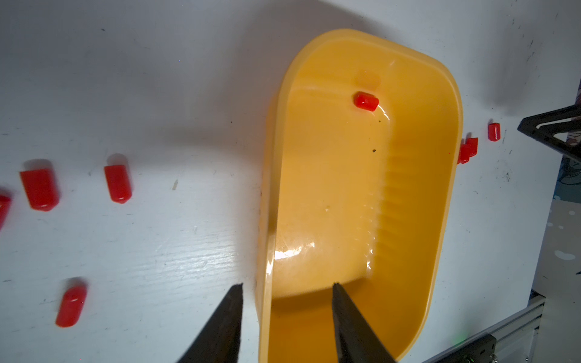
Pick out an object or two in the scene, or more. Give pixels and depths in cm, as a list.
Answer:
- single red sleeve (366,101): 19.3 cm

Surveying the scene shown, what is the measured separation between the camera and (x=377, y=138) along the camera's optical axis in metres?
0.213

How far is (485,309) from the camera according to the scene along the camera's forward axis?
370 millimetres

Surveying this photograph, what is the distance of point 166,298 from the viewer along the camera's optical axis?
0.542ft

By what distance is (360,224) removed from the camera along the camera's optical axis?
0.728 feet

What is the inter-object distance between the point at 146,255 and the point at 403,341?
0.233m

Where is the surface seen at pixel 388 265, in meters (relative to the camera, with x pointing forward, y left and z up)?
(0.217, -0.108, -0.087)

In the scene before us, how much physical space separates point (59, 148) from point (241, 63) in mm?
130

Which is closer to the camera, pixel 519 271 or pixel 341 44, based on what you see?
pixel 341 44

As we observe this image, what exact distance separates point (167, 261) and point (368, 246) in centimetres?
20.0

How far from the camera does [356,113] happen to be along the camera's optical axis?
199mm

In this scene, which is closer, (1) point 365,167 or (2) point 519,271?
(1) point 365,167

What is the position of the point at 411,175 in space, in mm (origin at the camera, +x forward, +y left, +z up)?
(199, -122, 2)

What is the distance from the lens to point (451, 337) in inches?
13.40

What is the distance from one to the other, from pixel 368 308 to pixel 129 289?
0.722 ft

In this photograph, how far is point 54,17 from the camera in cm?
11.8

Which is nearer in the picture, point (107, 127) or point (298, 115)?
point (107, 127)

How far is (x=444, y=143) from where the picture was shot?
176 millimetres
